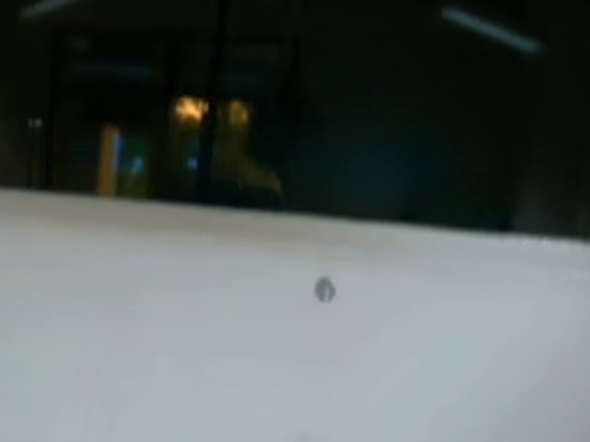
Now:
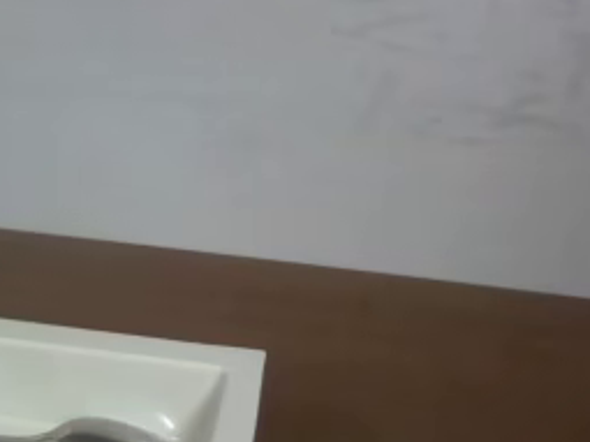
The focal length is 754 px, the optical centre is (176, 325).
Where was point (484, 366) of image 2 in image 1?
out of view
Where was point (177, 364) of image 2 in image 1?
out of view
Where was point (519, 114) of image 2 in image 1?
out of view
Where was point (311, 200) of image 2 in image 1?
out of view
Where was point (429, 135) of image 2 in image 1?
out of view
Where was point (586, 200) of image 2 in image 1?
out of view
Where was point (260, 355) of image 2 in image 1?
out of view
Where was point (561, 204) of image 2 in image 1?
out of view
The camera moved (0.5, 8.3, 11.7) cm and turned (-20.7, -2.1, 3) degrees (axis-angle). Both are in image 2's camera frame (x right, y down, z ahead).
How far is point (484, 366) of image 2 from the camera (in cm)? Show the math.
Match in image 1: out of view, so can't triangulate
Depth by eye ≈ 48.9 cm
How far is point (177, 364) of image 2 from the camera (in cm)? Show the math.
Match in image 1: out of view, so can't triangulate
Depth by eye ≈ 38.4 cm
